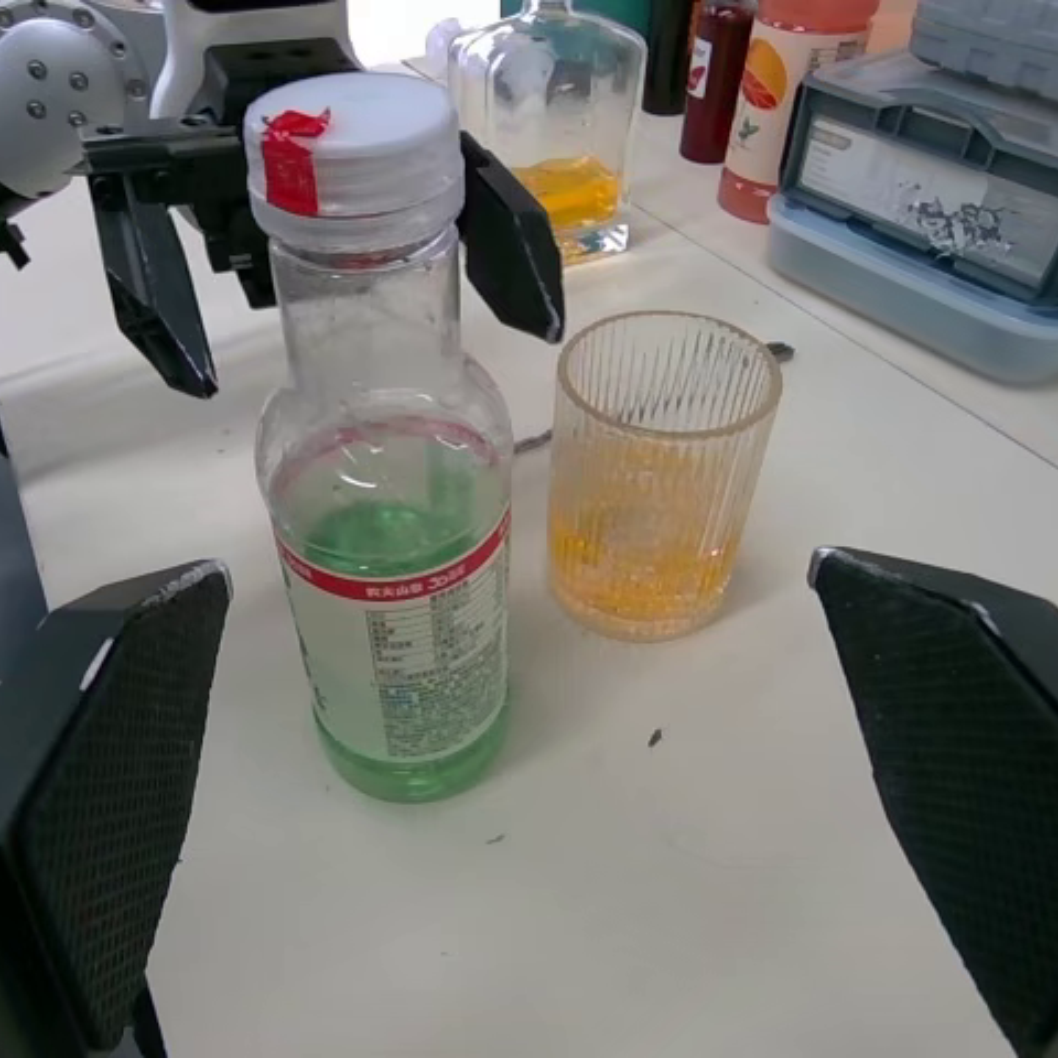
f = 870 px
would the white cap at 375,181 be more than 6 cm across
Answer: No.
